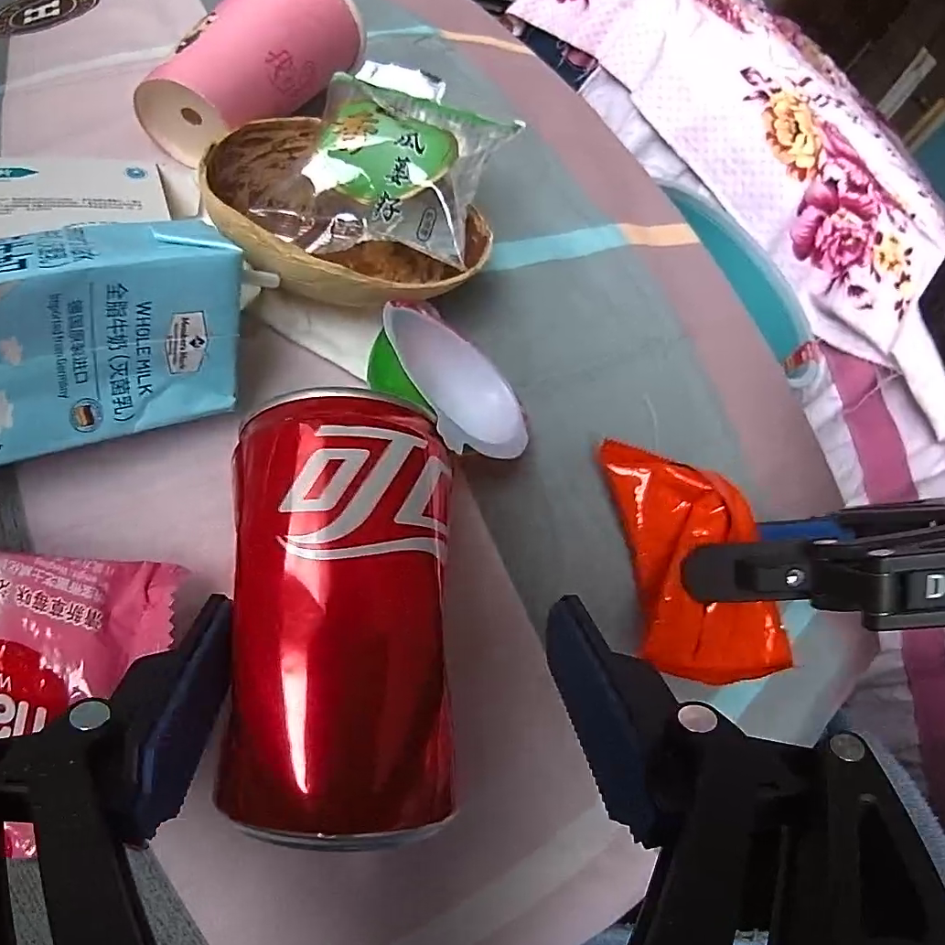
Prompt: Which direction, right or left, would you tug the pink paper cup at (251, 73) to get it nearer the middle of the image?
Response: Right.

Prompt: After the wrist spins the camera 360 degrees about its viewing axis, where does the pink paper cup at (251, 73) appear, left or right?
Response: Left.

